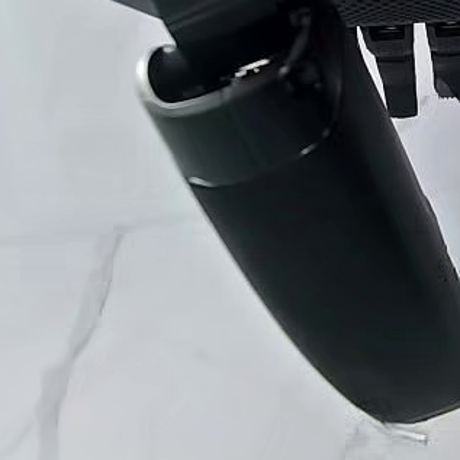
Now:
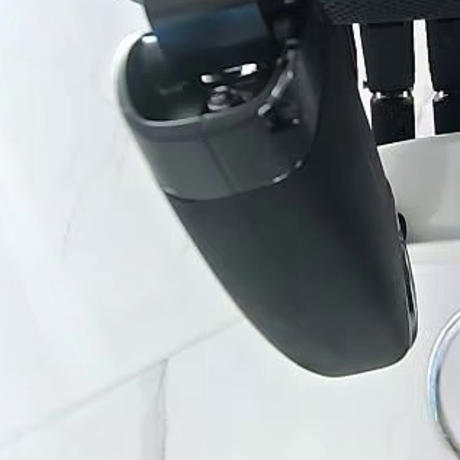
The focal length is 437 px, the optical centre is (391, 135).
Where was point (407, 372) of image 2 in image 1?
hidden
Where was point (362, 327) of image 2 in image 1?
on the gripper
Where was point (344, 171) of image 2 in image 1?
on the gripper
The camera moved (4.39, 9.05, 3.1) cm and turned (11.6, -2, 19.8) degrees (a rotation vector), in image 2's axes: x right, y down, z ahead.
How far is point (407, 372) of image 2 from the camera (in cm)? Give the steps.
In image 1: hidden, so can't triangulate
Depth by eye ≈ 58.5 cm
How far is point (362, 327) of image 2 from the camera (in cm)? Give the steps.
In image 1: it moves with the camera, so can't triangulate
Depth by eye ≈ 7.7 cm
